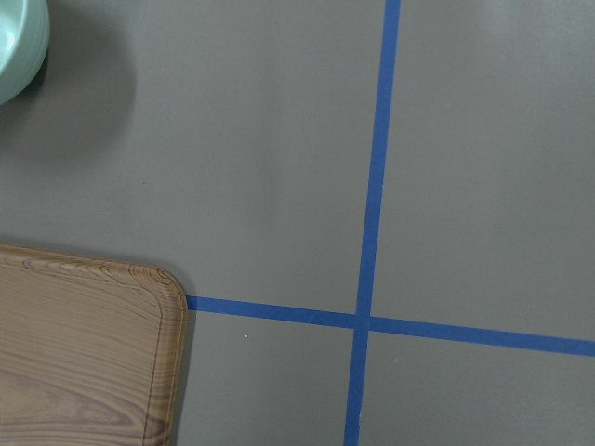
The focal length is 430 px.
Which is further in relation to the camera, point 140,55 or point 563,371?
point 140,55

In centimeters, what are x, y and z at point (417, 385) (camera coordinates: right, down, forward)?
(8.1, 10.7, 29.1)

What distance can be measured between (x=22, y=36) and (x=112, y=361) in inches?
8.43

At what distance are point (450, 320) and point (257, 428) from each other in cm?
15.1

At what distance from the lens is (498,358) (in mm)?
286

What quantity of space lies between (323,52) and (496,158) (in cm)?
13.8

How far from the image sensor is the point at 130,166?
1.019ft

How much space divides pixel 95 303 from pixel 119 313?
0.018 metres

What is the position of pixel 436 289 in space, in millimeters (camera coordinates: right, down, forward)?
(93, 43, 291)

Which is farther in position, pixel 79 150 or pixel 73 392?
pixel 79 150

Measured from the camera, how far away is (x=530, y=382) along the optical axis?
0.933ft

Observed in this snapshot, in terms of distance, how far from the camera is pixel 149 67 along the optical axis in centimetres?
31.1

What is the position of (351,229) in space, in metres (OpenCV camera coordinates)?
(0.037, 0.003, 0.296)

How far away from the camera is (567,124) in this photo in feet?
0.936

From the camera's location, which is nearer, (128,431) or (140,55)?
(128,431)

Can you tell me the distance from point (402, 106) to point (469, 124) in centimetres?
4.6

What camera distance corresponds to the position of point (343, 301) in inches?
11.64

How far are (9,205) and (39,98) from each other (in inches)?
3.22

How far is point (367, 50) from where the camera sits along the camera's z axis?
0.976 ft

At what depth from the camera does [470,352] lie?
0.288 meters

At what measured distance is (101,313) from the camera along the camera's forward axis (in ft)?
0.964
